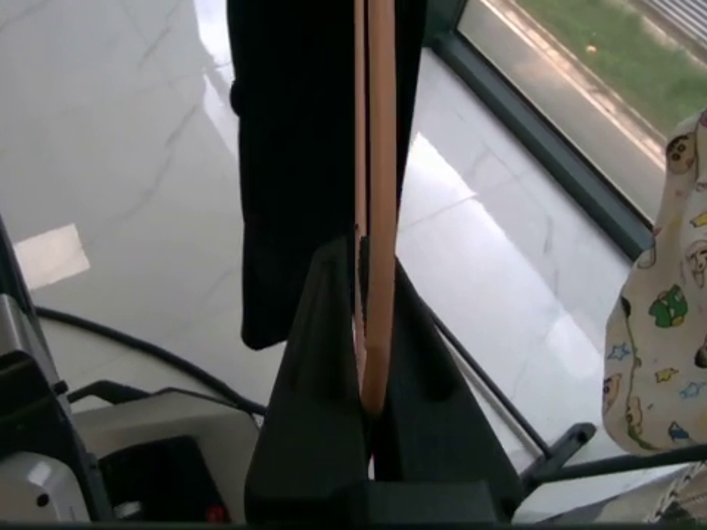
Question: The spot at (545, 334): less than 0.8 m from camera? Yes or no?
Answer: no

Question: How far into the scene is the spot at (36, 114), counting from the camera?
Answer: 1.22 m

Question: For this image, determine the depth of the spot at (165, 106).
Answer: 1.33 m

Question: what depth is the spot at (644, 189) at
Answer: 1.25 m

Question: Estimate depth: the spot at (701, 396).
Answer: 0.52 m

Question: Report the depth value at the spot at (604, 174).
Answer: 1.31 m

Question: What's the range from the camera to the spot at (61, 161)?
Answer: 1.16 m

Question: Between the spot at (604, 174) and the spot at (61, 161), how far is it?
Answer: 1.43 m

